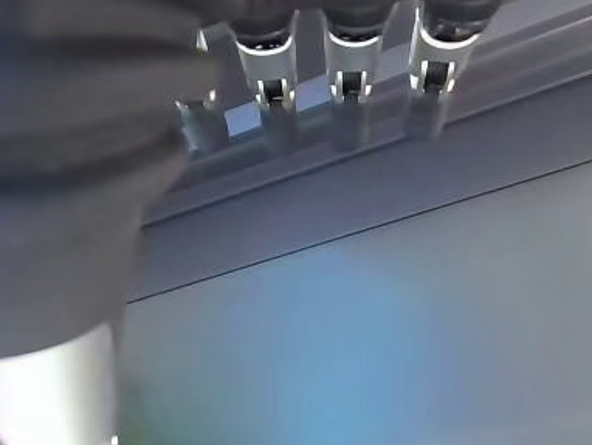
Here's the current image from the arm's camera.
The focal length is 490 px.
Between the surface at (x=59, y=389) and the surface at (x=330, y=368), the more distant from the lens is the surface at (x=330, y=368).
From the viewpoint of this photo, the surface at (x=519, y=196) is 15 inches away.
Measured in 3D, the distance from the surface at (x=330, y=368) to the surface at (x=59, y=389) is 15 inches.
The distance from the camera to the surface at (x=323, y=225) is 18 inches.
